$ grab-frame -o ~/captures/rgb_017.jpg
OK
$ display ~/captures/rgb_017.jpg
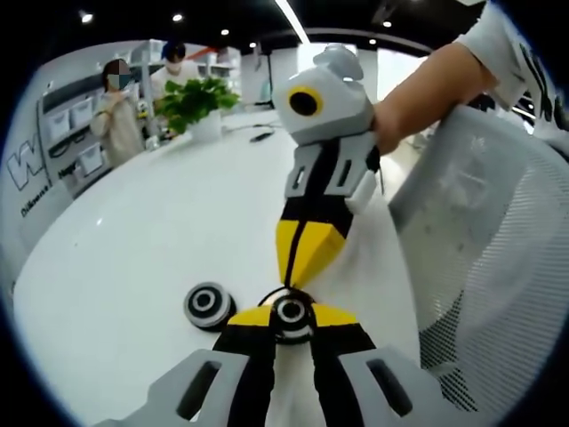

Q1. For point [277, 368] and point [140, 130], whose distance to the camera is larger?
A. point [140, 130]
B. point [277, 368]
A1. A

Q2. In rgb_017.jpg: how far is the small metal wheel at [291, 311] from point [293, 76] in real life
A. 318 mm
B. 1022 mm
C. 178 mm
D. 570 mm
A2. C

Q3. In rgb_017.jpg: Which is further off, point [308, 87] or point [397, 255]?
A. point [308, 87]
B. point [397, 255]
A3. B

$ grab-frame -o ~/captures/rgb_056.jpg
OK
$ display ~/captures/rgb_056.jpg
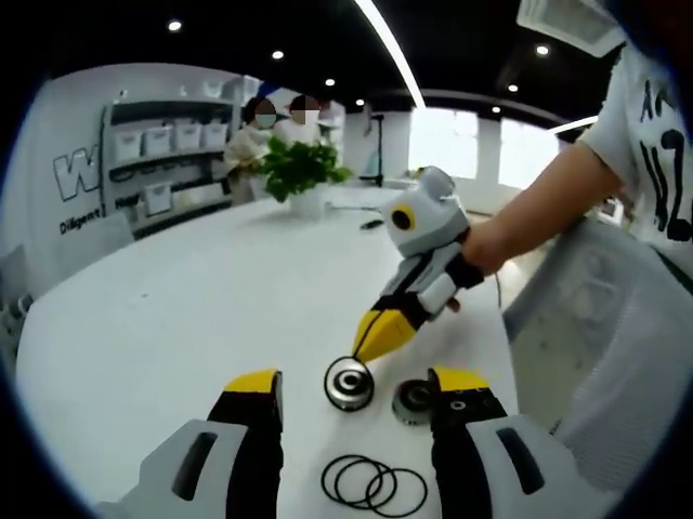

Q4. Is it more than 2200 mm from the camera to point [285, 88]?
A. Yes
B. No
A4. A

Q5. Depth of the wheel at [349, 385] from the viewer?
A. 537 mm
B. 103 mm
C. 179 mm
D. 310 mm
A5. C

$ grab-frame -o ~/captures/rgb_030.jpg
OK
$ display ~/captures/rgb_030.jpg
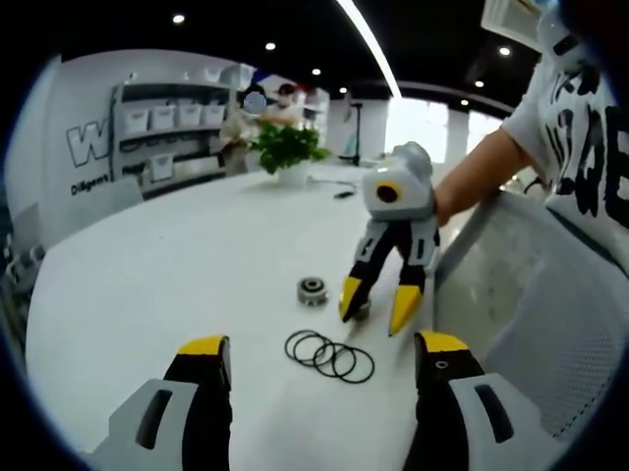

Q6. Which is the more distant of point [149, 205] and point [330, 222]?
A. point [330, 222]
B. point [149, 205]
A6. B

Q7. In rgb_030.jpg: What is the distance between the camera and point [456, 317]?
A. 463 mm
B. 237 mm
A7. B

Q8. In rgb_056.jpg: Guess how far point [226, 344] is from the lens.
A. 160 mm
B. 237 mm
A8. B

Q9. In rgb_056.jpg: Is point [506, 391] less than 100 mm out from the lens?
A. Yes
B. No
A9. B

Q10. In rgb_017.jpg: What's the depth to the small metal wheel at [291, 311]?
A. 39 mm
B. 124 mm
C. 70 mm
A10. B

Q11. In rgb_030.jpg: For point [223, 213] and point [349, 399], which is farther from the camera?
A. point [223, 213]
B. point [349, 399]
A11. A

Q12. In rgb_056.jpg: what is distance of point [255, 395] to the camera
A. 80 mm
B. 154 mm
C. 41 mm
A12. A

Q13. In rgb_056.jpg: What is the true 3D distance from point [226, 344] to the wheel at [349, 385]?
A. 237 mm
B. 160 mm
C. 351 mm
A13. B

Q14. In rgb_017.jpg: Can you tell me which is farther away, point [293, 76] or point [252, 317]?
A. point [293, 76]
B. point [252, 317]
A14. A

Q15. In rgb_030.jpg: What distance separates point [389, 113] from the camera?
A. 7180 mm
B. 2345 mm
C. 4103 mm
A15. C

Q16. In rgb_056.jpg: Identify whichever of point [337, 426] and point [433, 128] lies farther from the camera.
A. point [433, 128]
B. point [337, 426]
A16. A

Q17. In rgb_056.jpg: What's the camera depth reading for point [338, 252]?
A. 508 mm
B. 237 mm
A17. A

